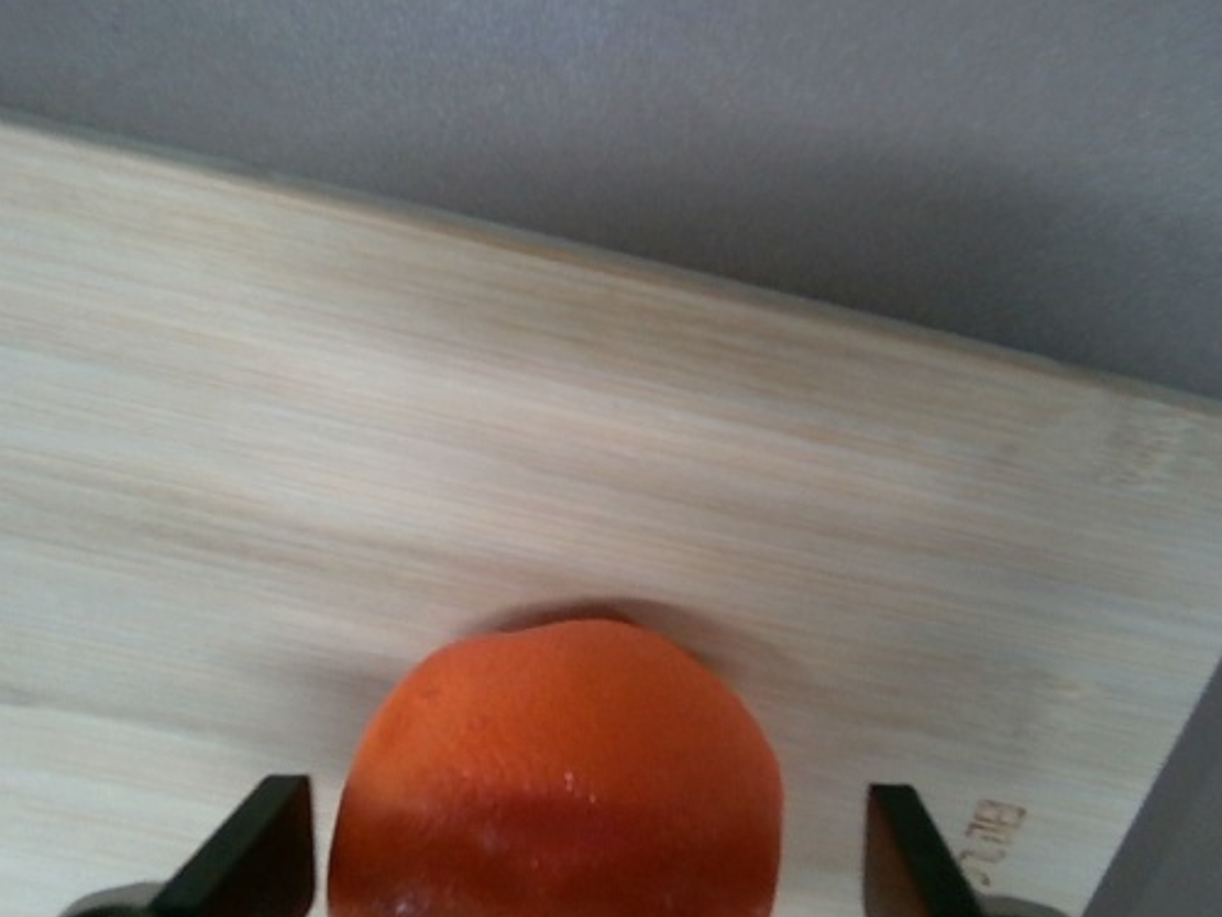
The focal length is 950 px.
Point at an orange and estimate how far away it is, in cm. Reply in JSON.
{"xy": [553, 864], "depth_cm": 12.8}
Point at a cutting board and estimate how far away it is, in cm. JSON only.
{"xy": [221, 443], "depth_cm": 16.3}
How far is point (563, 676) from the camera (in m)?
0.14
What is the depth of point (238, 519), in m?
0.17
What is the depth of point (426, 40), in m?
0.15
